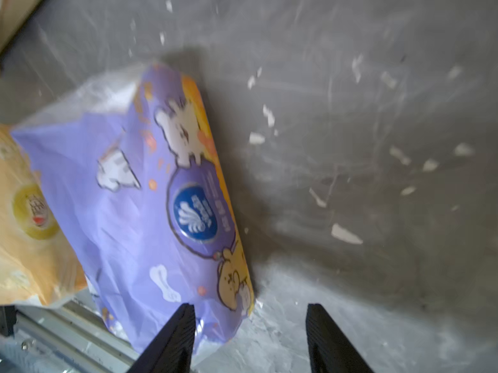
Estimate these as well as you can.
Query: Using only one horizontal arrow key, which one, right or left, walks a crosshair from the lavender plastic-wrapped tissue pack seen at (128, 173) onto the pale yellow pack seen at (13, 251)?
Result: Left
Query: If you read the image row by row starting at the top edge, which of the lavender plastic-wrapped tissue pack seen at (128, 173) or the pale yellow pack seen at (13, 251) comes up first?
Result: The lavender plastic-wrapped tissue pack
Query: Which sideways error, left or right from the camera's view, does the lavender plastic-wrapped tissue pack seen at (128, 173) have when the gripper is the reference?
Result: Left
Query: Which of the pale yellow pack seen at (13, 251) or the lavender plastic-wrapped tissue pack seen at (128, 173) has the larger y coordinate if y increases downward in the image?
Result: The pale yellow pack
